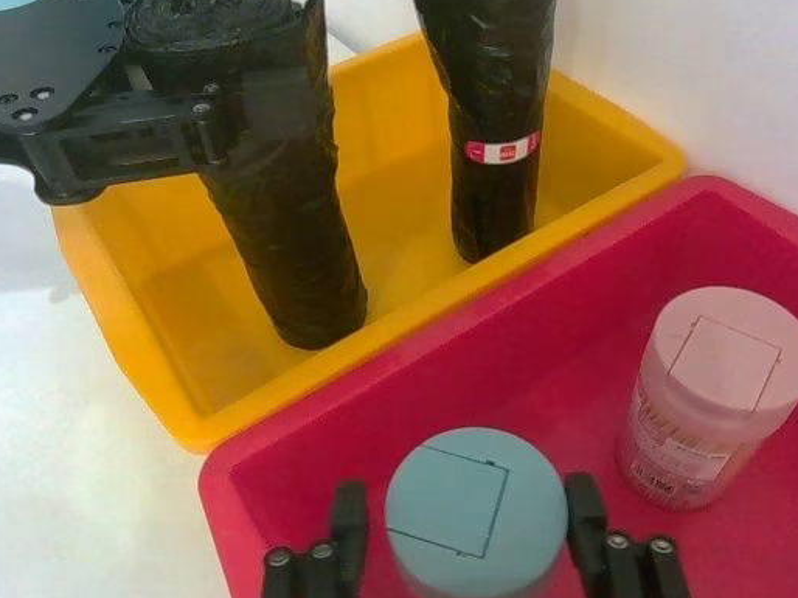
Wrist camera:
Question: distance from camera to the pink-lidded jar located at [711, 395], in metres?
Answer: About 0.18 metres

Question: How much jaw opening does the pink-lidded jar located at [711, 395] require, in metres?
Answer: About 0.05 metres

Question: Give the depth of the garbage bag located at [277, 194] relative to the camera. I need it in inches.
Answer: About 8 inches

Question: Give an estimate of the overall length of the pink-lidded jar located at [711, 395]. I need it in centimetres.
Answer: About 8 centimetres

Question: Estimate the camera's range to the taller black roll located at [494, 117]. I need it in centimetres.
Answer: About 25 centimetres

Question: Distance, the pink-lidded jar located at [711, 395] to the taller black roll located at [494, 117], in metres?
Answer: About 0.14 metres

